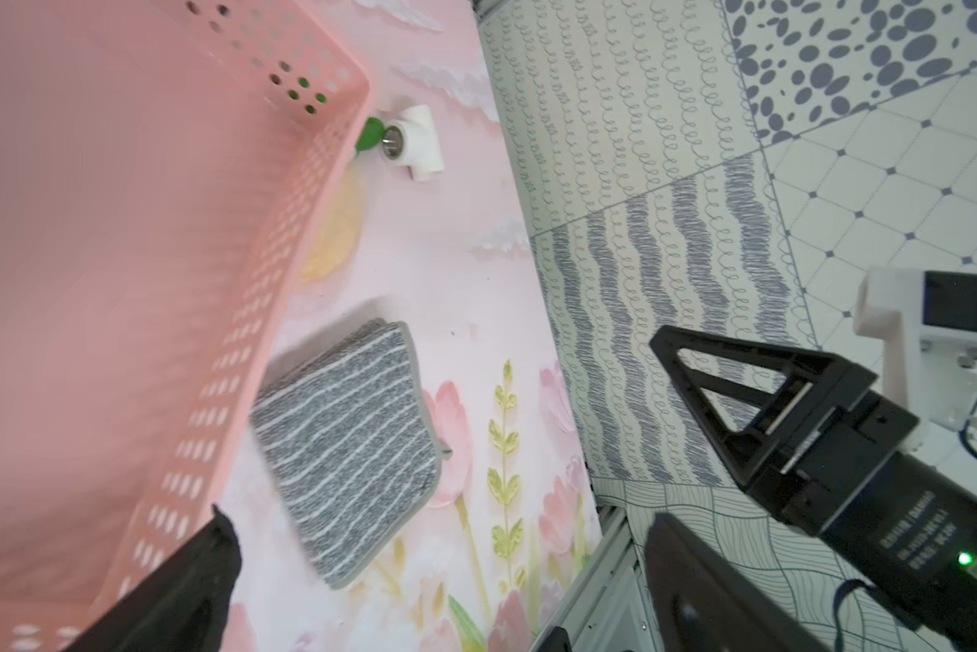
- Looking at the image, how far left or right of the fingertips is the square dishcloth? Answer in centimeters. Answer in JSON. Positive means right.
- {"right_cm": -6.7}
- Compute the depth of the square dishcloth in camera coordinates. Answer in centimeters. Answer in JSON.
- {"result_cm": 30.9}
